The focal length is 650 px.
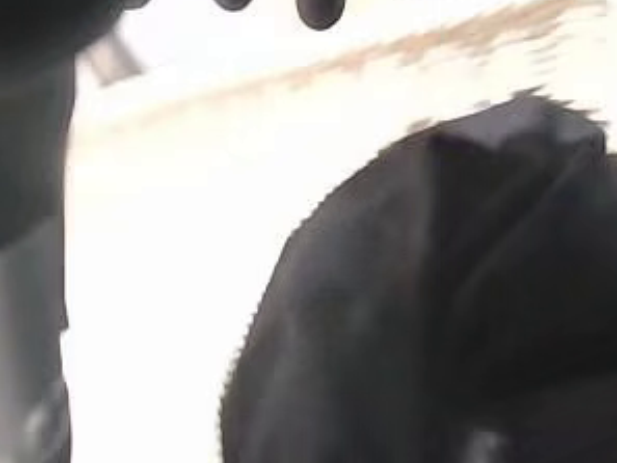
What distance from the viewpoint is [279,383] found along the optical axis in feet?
0.465

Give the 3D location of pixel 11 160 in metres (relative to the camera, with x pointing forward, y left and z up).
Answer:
(0.066, 0.031, 0.007)

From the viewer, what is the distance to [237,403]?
0.150 meters

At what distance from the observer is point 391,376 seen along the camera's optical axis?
13.5 centimetres

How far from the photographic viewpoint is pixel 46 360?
8.9cm

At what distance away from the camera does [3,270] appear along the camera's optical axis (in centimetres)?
7.5

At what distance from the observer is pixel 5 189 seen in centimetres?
6.8

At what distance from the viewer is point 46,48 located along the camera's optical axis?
2.35 inches

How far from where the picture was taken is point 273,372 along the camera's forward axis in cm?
14.4

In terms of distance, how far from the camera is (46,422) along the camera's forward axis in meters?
0.096
